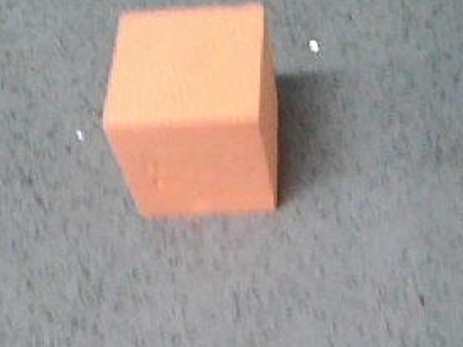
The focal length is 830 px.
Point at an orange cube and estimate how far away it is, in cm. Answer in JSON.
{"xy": [191, 114], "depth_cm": 31.0}
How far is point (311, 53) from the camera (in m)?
0.402
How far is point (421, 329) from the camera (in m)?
0.318
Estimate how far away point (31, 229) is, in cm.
37.1
